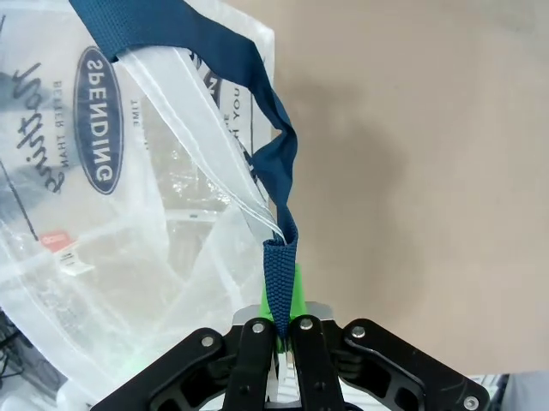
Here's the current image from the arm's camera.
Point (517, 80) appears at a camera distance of 11.2 in.
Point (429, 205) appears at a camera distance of 13.4 in.
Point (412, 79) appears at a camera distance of 12.3 in.
